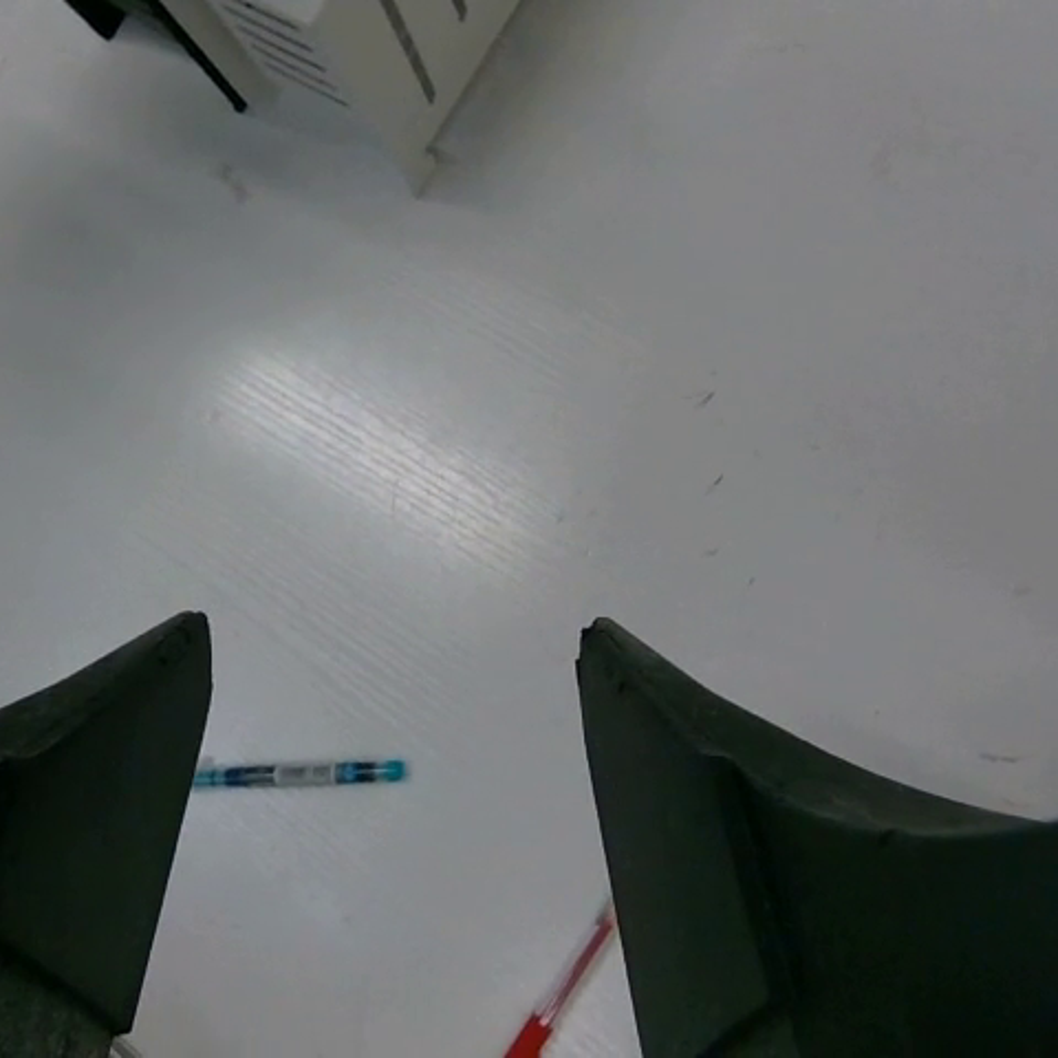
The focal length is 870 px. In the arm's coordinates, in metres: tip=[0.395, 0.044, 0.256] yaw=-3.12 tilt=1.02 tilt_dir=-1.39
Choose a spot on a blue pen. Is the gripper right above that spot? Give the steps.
Blue pen: at (300, 772)
Where the gripper would land: (552, 635)
Gap right in the picture ≈ -0.116 m
Gap up in the picture ≈ -0.064 m
Picture right, in the arm's axes = (cos(yaw), sin(yaw)) = (cos(-3.12), sin(-3.12)) = (-1.000, -0.022)
Picture up, in the arm's axes = (-sin(yaw), cos(yaw)) = (0.022, -1.000)
Move = gap right × picture right + gap up × picture up = -0.116 × (-1.000, -0.022) + (-0.064) × (0.022, -1.000) = (0.115, 0.067) m
New position = tip + move = (0.395, 0.044) + (0.115, 0.067) = (0.510, 0.111) m
Distance to move = √(0.115² + 0.067²) = 0.133 m
Lined up (within 0.02 m)? 0.133 ≥ 0.02, so no
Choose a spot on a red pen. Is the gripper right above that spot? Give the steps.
Red pen: at (565, 997)
Where the gripper would land: (552, 635)
Gap right in the picture ≈ 0.004 m
Gap up in the picture ≈ -0.151 m
Picture right, in the arm's axes = (cos(yaw), sin(yaw)) = (cos(-3.12), sin(-3.12)) = (-1.000, -0.022)
Picture up, in the arm's axes = (-sin(yaw), cos(yaw)) = (0.022, -1.000)
Move = gap right × picture right + gap up × picture up = 0.004 × (-1.000, -0.022) + (-0.151) × (0.022, -1.000) = (-0.007, 0.151) m
New position = tip + move = (0.395, 0.044) + (-0.007, 0.151) = (0.388, 0.195) m
Distance to move = √((-0.007)² + 0.151²) = 0.151 m
Lined up (within 0.02 m)? 0.151 ≥ 0.02, so no
